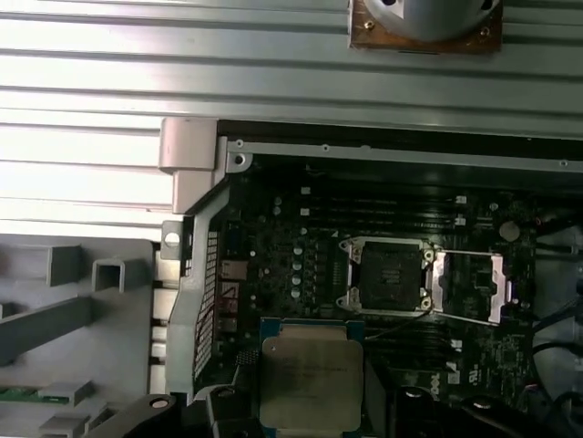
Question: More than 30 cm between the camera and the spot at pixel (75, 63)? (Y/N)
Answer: Y.

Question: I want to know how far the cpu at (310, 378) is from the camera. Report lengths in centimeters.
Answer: 14.9 cm.

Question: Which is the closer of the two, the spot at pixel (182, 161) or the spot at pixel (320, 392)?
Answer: The spot at pixel (320, 392).

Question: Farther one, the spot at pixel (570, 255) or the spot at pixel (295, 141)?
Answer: The spot at pixel (570, 255).

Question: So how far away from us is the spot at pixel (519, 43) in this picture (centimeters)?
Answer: 38.2 cm.

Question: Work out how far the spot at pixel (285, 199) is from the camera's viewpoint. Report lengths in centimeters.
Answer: 35.0 cm.

